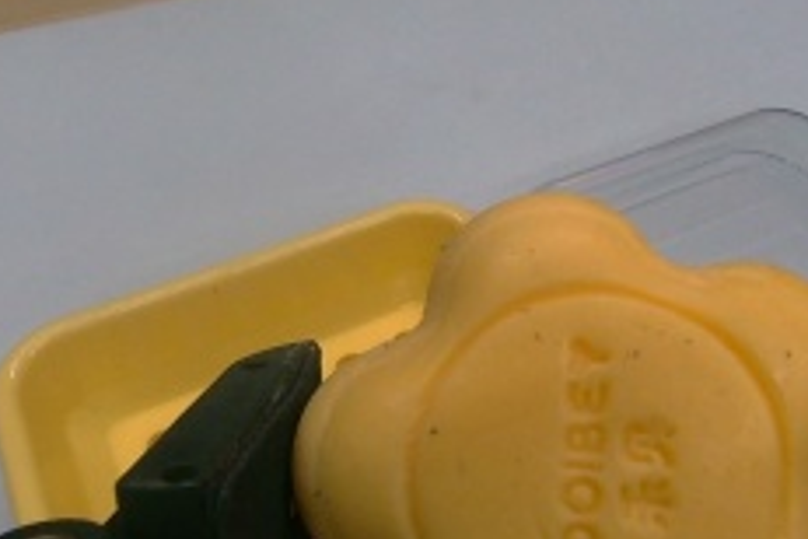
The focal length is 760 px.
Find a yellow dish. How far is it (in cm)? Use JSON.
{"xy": [99, 379], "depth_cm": 19.0}
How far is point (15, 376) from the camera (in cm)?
17.2
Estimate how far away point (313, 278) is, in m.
0.206
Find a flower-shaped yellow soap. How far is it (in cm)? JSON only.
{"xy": [571, 456], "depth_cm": 6.8}
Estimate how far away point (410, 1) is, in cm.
34.6
